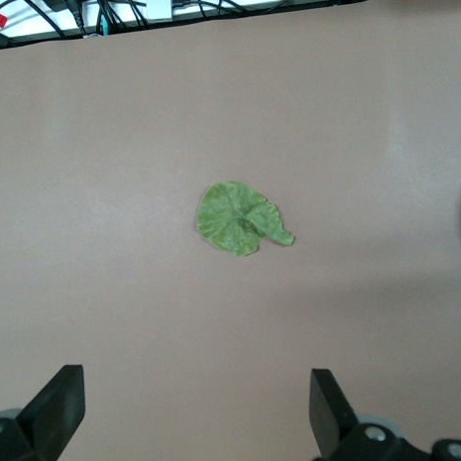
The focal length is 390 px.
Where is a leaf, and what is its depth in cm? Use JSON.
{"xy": [235, 217], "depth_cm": 57.0}
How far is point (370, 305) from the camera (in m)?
0.57
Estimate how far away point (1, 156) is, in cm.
59.2
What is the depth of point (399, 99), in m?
0.56
